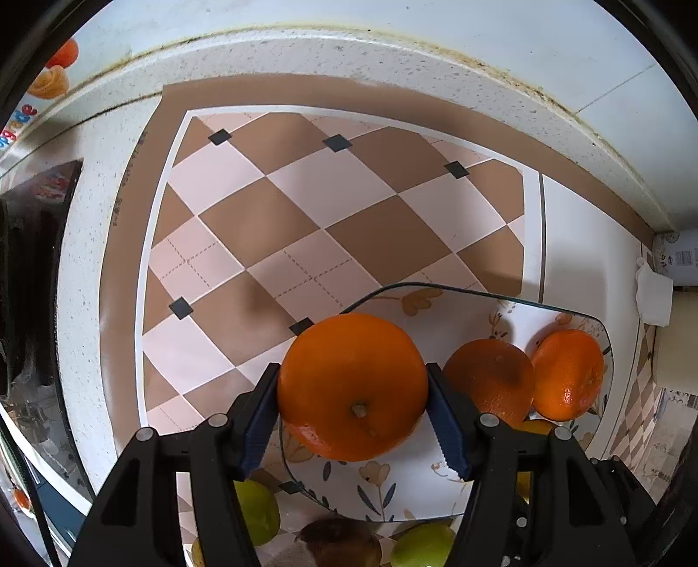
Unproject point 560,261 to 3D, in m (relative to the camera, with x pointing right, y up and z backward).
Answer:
(0.175, 0.029, -0.172)

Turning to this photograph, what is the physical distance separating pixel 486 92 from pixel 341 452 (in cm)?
23.9

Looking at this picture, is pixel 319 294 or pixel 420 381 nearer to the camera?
pixel 420 381

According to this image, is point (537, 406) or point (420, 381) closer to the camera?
point (420, 381)

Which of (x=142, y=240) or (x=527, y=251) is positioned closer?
(x=142, y=240)

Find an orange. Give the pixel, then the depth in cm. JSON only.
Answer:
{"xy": [352, 386], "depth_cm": 8.6}

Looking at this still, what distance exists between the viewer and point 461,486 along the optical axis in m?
0.15

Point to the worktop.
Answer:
(306, 57)

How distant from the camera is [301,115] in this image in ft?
0.50

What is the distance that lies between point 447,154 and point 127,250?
24.3 cm

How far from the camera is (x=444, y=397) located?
0.289 ft

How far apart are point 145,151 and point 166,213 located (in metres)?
0.07

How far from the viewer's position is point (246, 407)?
0.263 ft

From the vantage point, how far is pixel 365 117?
15.6 cm

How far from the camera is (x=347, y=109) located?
155 mm

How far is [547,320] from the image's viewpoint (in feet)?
0.48

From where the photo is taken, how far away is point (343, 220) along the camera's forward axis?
0.514 ft

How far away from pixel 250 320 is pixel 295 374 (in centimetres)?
7.8

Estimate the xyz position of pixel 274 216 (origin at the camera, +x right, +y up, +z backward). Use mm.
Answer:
(-47, 49, -153)
